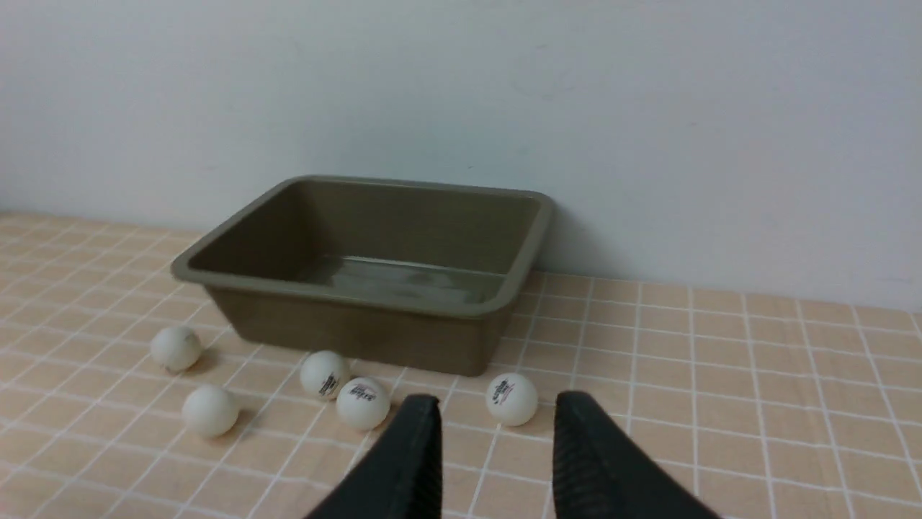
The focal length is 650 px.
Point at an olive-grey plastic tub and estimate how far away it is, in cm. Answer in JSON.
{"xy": [369, 269], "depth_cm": 71.8}
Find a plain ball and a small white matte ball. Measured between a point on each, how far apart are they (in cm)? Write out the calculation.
Plain ball: pixel (209, 408), depth ~ 49.2 cm
Small white matte ball: pixel (325, 368), depth ~ 52.1 cm
Difference in the image plane ~ 8.3 cm
Depth difference = 52.1 - 49.2 = 2.9 cm
Distance = sqrt(difference in the image plane**2 + depth difference**2) = sqrt(8.3**2 + 2.9**2) = 8.8 cm
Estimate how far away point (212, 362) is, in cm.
59.1
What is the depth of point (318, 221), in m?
0.731
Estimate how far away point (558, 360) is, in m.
0.572
